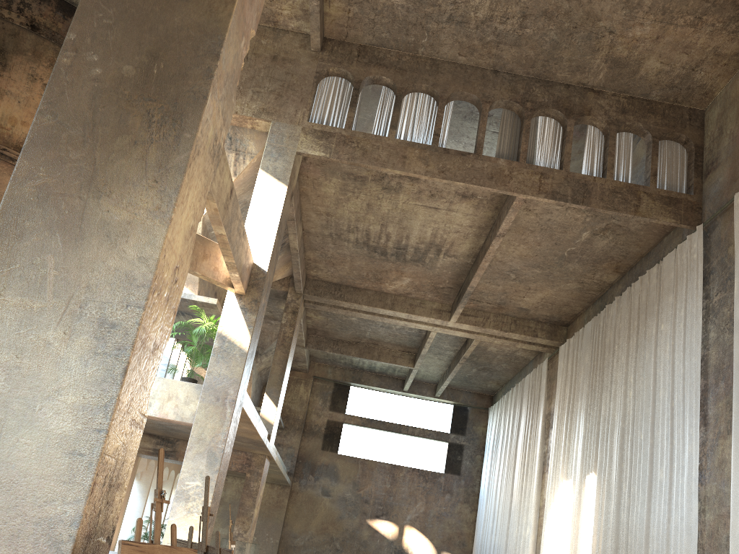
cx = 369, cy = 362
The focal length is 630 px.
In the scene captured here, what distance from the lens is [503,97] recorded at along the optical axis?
12.9 metres

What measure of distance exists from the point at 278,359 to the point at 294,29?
8841 millimetres

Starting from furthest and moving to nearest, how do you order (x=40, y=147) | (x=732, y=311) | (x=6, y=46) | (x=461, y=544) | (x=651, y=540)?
1. (x=461, y=544)
2. (x=651, y=540)
3. (x=732, y=311)
4. (x=6, y=46)
5. (x=40, y=147)

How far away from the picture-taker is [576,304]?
1780 centimetres

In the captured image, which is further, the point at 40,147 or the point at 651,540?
the point at 651,540

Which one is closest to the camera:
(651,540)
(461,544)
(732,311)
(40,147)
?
(40,147)

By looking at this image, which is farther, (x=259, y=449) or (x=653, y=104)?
(x=259, y=449)

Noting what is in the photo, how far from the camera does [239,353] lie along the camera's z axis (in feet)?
36.1

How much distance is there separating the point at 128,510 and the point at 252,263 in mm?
13094

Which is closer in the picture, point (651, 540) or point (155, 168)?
point (155, 168)

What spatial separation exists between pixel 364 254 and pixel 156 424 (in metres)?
6.95

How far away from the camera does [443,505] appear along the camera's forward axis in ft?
88.8

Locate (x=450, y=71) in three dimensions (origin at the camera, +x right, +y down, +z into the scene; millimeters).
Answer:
(1659, -5946, 12956)

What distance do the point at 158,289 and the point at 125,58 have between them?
5.70 feet

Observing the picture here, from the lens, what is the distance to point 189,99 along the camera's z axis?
440cm

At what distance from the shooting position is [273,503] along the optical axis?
86.3 ft

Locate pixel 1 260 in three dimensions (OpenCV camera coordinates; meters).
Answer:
(-2.31, -0.64, 3.98)

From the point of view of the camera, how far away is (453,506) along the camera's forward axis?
88.8 feet

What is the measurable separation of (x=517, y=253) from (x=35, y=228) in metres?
13.1

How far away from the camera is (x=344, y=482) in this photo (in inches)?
1066

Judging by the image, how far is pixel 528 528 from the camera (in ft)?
62.4

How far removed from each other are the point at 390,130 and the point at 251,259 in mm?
3899

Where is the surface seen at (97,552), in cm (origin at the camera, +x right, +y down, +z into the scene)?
(-168, 117, 392)
